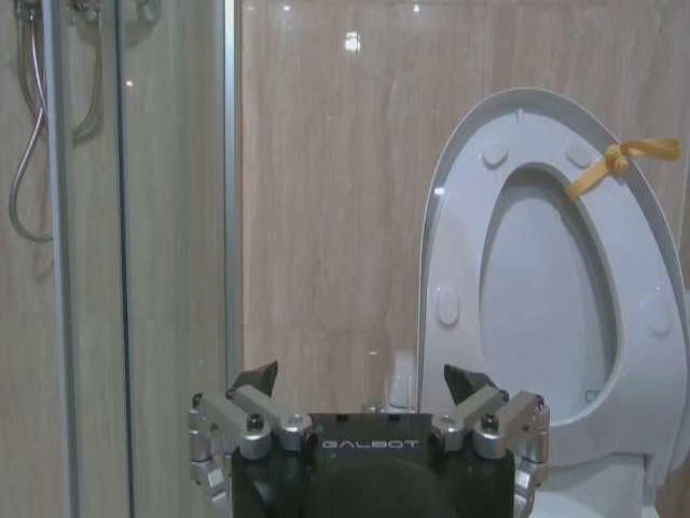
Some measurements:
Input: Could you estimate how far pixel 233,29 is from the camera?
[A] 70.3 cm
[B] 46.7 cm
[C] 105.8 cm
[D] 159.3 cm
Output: A
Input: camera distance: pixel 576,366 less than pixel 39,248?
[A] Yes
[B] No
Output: A
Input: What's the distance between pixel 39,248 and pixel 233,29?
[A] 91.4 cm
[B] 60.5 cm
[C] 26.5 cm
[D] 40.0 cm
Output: B
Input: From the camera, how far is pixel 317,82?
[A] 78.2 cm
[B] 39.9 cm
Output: A
